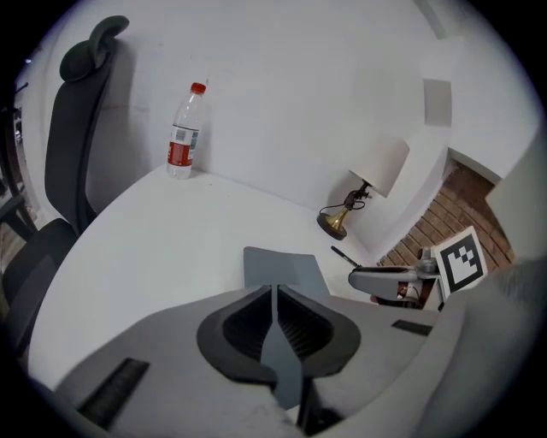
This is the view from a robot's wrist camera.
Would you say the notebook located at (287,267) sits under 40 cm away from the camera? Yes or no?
Yes
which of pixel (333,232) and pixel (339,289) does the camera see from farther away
pixel (333,232)
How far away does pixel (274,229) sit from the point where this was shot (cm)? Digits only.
31.0
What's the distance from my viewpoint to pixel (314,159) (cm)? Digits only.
42.0
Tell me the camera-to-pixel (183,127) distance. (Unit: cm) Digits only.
21.0
